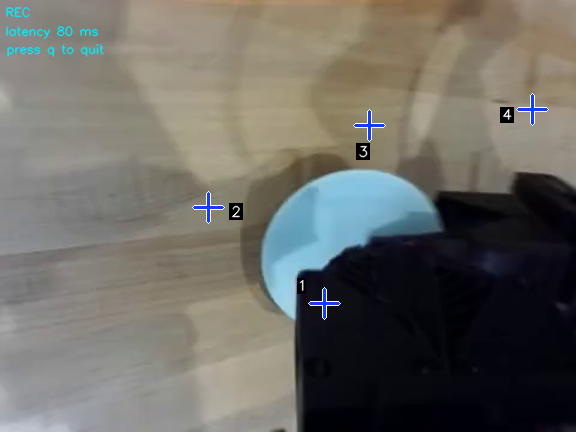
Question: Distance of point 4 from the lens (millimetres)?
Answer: 427 millimeters, roughly.

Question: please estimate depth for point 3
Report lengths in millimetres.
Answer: Roughly 310 millimeters.

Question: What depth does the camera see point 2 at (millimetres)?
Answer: Point 2 sits about 255 millimeters away.

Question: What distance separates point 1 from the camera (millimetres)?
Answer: I'd estimate 150 millimeters.

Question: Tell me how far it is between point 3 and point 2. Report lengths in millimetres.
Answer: Somewhere around 132 millimeters.

